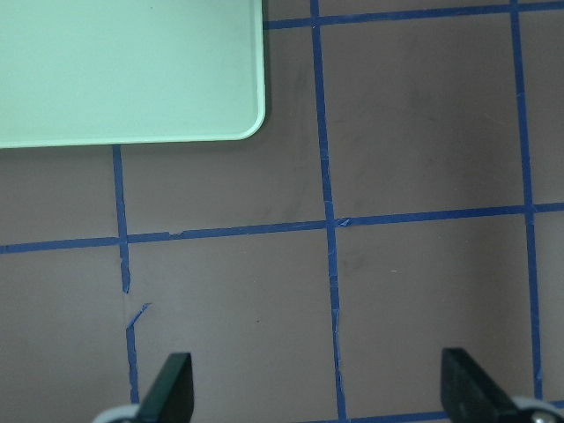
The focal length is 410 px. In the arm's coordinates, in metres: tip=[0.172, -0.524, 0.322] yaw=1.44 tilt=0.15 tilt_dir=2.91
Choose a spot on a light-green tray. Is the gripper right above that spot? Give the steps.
Light-green tray: pixel (97, 70)
Going straight down, the gripper lands at: (293, 275)
Gap right in the image: about -0.223 m
Gap up in the image: about 0.242 m
Image right, in the arm's axes = (cos(yaw), sin(yaw)) = (cos(1.44), sin(1.44)) = (0.130, 0.991)
Image up, in the arm's axes = (-sin(yaw), cos(yaw)) = (-0.991, 0.130)
Move = gap right * image right + gap up * image up = -0.223 * (0.130, 0.991) + 0.242 * (-0.991, 0.130) = (-0.269, -0.190) m
Target = tip + move = (0.172, -0.524) + (-0.269, -0.190) = (-0.097, -0.714) m
Distance to move = sqrt((-0.269)^2 + (-0.190)^2) = 0.329 m
Lined up (within 0.02 m)? 0.329 >= 0.02, so no
